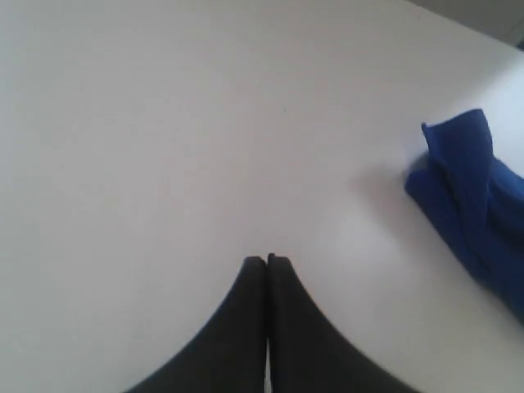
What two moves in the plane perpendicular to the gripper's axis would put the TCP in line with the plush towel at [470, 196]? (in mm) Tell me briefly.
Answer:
It's 192 millimetres to the right and 75 millimetres down.
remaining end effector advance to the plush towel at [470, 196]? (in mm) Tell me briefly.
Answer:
Approximately 245 millimetres.
